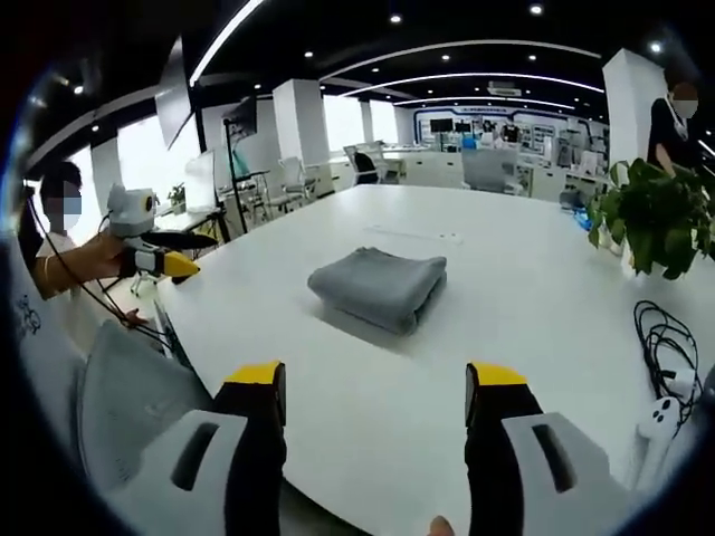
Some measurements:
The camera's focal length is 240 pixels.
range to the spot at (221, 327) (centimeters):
36
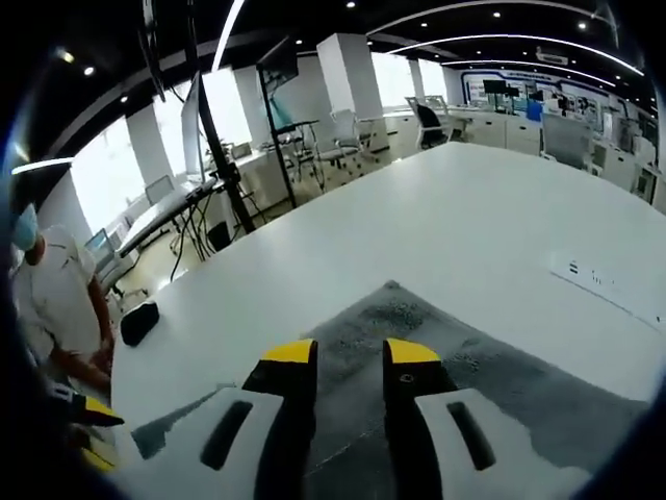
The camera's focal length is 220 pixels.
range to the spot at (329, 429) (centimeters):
11
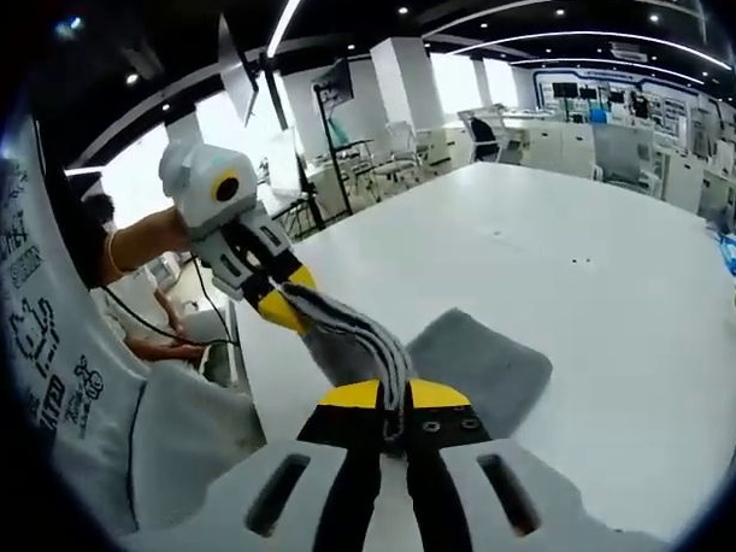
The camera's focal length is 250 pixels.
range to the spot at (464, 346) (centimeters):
33
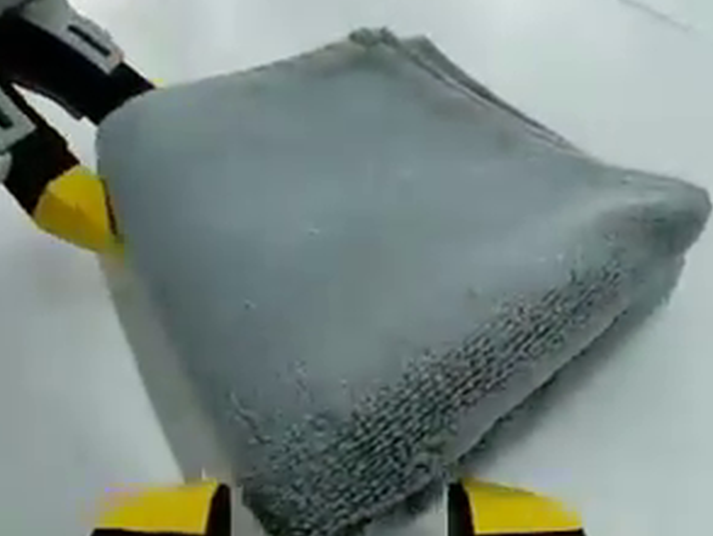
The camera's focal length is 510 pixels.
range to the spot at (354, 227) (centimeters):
15
